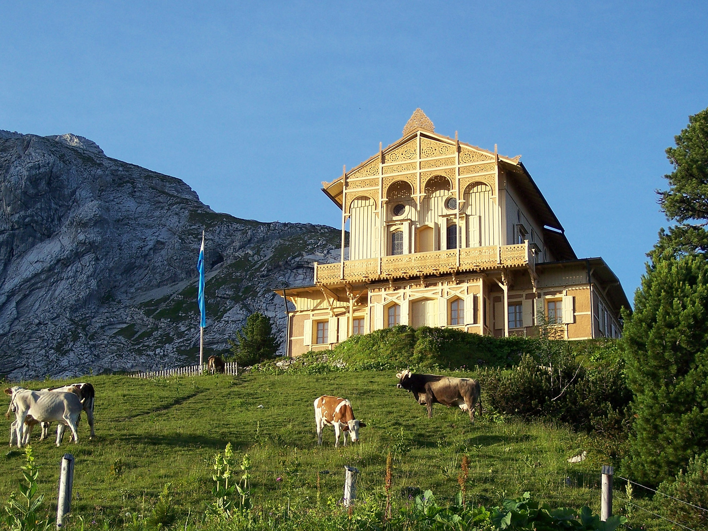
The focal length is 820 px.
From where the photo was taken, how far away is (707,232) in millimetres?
37191

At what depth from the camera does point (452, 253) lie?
4252 cm

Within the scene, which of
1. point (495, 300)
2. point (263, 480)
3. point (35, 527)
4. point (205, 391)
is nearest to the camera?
point (35, 527)

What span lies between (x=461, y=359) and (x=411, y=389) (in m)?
11.3

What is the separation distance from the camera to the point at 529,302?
42.5 metres

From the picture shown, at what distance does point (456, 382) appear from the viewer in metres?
24.1

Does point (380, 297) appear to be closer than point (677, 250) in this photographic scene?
No

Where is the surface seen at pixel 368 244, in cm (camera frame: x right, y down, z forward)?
(82, -118, 4630)

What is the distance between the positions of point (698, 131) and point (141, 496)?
3283 centimetres

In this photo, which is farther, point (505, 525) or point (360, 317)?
point (360, 317)

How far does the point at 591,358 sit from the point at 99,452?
21.4 m

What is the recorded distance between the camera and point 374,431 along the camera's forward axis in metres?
21.5

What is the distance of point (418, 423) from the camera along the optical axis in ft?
74.8

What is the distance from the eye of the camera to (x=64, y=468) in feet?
38.2

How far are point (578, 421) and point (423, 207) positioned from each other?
2400 cm

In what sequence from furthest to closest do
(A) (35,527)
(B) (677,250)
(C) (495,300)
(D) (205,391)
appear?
(C) (495,300) > (B) (677,250) > (D) (205,391) > (A) (35,527)

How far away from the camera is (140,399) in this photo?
27936 mm

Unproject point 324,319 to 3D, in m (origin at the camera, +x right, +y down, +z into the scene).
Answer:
(-1.72, 3.12, 47.48)

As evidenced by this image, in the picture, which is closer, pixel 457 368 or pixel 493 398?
pixel 493 398

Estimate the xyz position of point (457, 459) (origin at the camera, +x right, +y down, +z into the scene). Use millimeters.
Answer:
(2317, 4364, 18476)

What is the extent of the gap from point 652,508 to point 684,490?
82 cm

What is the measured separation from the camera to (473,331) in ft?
134

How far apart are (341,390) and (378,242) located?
18.6 meters
